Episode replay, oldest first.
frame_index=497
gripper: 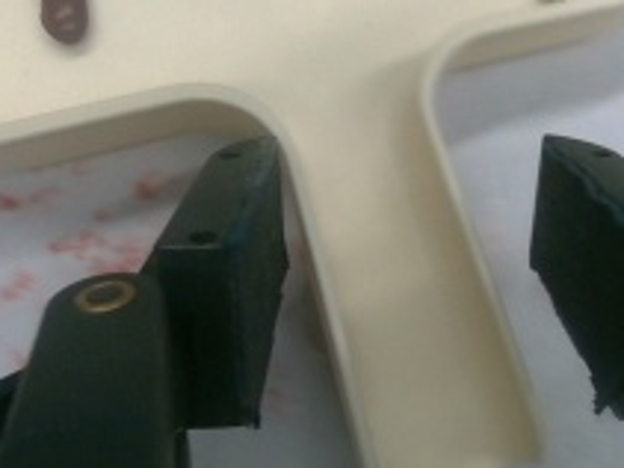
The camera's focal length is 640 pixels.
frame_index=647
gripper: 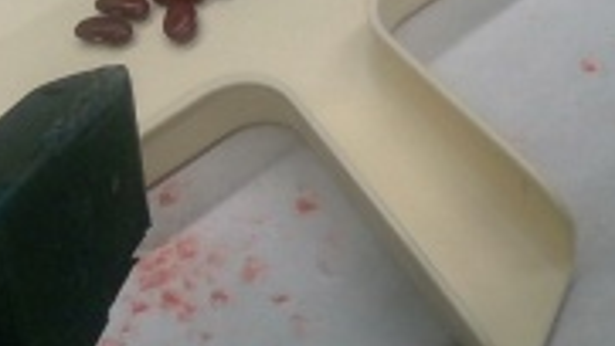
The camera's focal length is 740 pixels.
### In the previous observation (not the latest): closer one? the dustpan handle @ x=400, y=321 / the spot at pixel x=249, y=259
spot at pixel x=249, y=259

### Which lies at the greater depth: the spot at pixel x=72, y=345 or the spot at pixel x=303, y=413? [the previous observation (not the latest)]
spot at pixel x=303, y=413

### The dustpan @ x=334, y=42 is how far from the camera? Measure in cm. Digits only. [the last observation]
18

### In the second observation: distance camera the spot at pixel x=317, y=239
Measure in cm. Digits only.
15

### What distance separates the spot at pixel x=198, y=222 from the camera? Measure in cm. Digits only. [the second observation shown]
16

